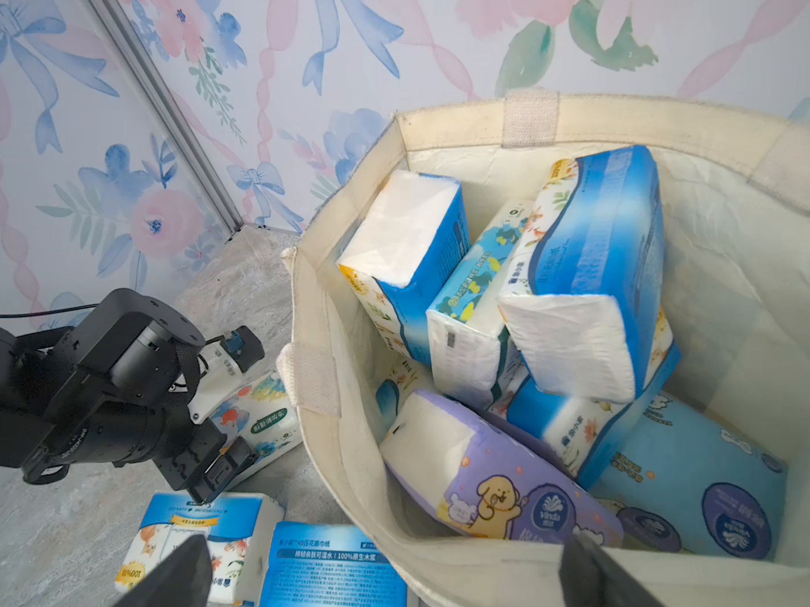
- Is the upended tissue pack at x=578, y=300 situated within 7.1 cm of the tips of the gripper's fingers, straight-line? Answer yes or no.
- no
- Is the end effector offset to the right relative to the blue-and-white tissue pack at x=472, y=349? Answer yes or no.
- no
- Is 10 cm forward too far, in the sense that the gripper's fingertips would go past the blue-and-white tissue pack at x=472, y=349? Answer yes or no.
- no
